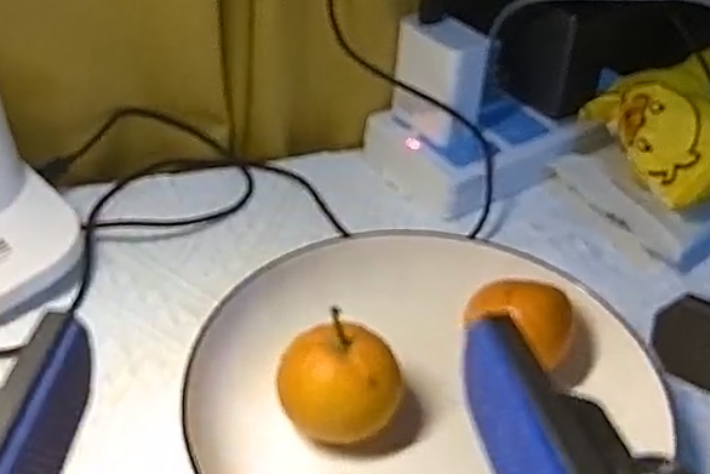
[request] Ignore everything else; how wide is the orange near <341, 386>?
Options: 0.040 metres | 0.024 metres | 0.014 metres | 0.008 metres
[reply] 0.040 metres
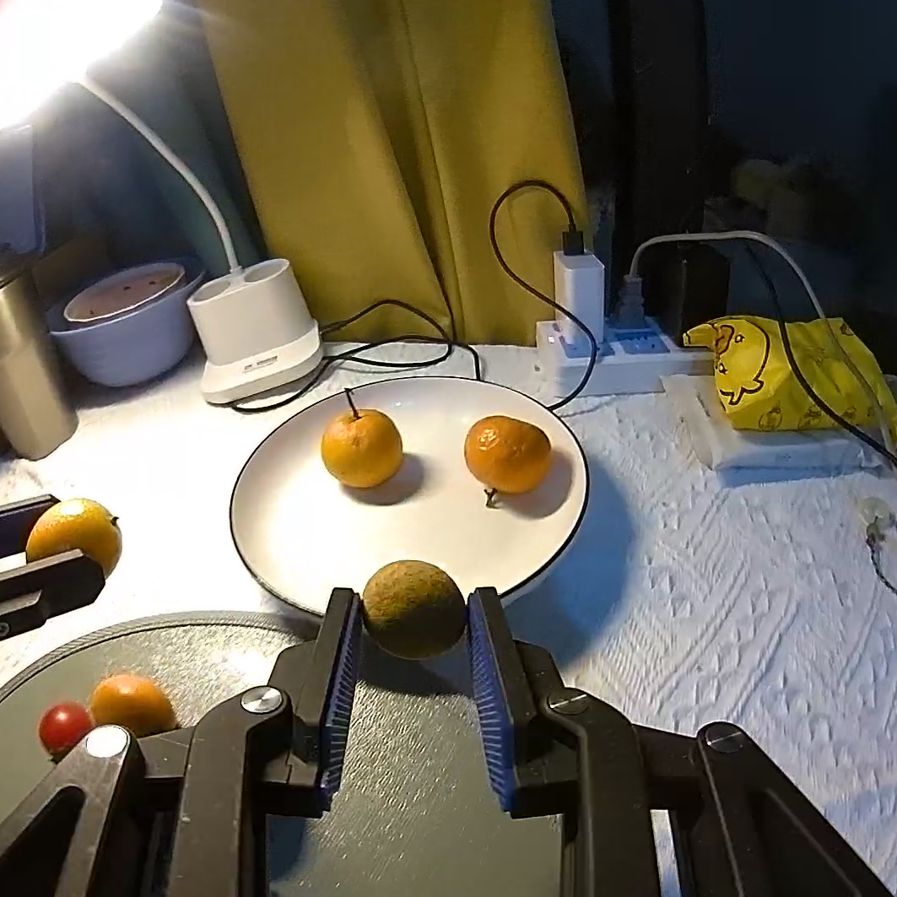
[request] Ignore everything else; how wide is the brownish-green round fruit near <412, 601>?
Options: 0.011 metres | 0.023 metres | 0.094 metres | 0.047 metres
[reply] 0.023 metres
